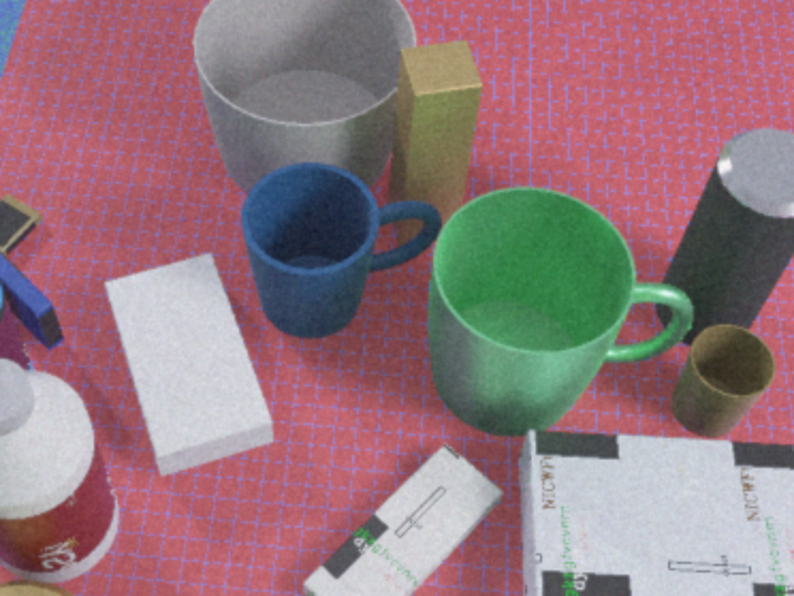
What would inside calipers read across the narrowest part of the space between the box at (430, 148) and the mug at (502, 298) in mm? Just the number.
42
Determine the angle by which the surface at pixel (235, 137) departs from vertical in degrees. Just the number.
6
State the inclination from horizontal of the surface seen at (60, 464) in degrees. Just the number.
56
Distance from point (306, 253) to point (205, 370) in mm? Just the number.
105
